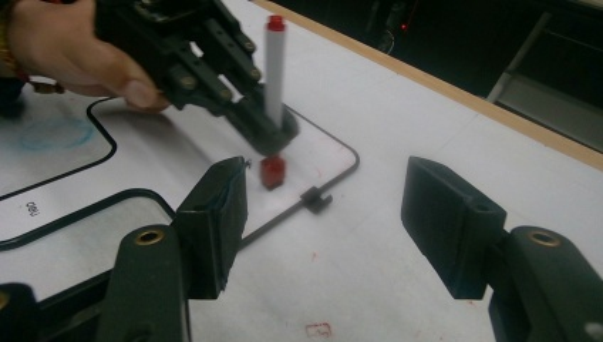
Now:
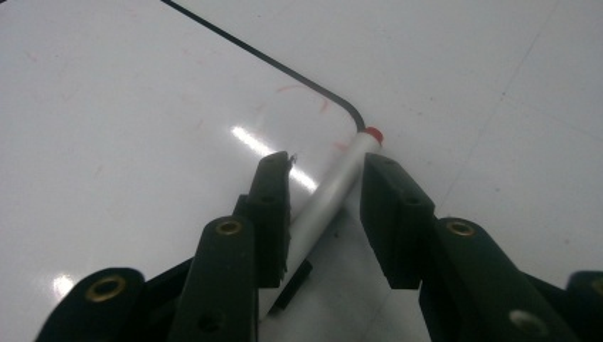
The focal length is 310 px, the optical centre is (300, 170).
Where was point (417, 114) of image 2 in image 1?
[384, 160]
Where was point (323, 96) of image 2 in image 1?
[341, 144]
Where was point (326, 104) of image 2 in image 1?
[342, 148]
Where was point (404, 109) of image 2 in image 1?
[379, 157]
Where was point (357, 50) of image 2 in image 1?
[358, 131]
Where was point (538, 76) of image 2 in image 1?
[446, 157]
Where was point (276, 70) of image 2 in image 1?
[319, 130]
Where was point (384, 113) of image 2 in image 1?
[369, 157]
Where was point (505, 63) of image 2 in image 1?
[431, 149]
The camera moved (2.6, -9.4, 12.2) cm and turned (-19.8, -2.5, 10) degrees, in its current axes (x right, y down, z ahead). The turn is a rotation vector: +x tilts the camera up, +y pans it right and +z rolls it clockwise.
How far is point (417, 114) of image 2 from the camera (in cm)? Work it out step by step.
Same point in image 1: (384, 160)
Lens distortion: small
Corrected for the turn = (384, 160) rotated by (19.8, 2.5, -10) degrees = (393, 29)
Parallax in y = 29 - 114 = -85 px
Pixels from centre = 29 - 170 = -141 px
Depth = (focal length * move down - pixels from centre * move ahead) / parallax = (310 * (-9.4) - (-141) * 12.2) / (-85) = (-2914 - (-1720.2)) / (-85) = -1193.8 / (-85) = 14.0 cm
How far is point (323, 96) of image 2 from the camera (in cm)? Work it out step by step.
Same point in image 1: (341, 144)
Lens distortion: small
Corrected for the turn = (341, 144) rotated by (19.8, 2.5, -10) degrees = (344, 19)
Parallax in y = 19 - 96 = -77 px
Pixels from centre = 19 - 170 = -151 px
Depth = (focal length * move down - pixels from centre * move ahead) / parallax = (310 * (-9.4) - (-151) * 12.2) / (-77) = (-2914 - (-1842.2)) / (-77) = -1071.8 / (-77) = 13.9 cm
